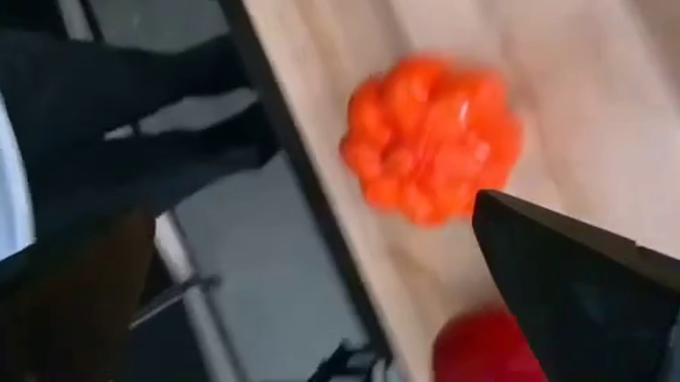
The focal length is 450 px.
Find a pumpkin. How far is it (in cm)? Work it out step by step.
Location: (433, 138)
Edge pixels: (357, 177), (507, 102)
Apparent size = √((507 − 357)² + (177 − 102)²) = 168 px
Physical size ≈ 7.3 cm
Depth = focal length × physical size / apparent size = 450 × 7.3 / 168 = 19.6 cm
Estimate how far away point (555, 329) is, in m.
0.081
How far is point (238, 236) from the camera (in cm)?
172.0
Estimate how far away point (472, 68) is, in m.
0.223
